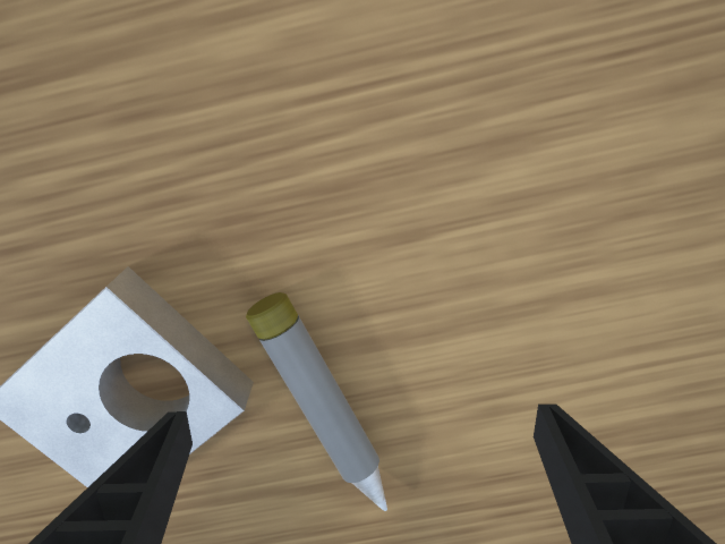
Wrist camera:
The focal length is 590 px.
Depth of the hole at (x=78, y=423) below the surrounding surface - 0.009 m
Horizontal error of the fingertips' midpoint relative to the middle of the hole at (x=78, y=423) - 0.132 m
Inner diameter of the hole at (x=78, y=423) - 0.009 m
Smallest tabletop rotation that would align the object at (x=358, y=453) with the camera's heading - 26°
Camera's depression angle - 69°
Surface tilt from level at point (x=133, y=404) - 90°
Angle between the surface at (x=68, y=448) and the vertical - 90°
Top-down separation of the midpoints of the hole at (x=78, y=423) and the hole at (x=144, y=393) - 0.031 m
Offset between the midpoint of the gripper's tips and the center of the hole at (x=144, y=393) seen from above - 0.101 m
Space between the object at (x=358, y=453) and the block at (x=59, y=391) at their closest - 0.016 m
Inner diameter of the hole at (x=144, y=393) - 0.035 m
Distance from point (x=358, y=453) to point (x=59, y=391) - 0.119 m
